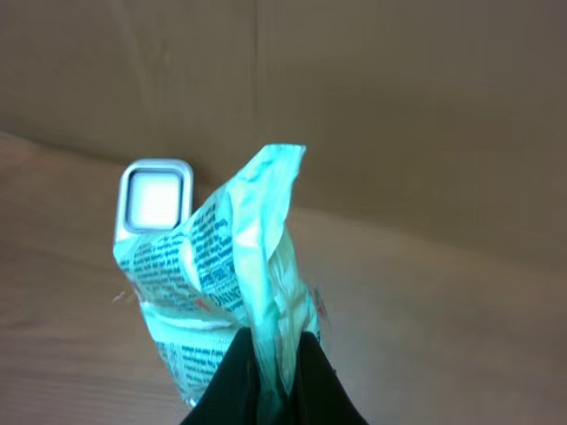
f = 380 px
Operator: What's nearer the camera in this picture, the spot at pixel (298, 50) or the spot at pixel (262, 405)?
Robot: the spot at pixel (262, 405)
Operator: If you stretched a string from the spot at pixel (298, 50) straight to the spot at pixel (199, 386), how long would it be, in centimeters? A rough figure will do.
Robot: 31 centimeters
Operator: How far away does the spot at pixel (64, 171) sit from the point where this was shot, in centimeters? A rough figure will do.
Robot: 60 centimeters
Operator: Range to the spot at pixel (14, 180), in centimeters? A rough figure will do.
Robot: 59 centimeters
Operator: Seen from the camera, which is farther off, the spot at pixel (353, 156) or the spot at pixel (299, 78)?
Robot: the spot at pixel (353, 156)
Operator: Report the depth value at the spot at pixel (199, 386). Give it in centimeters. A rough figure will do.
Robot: 11 centimeters
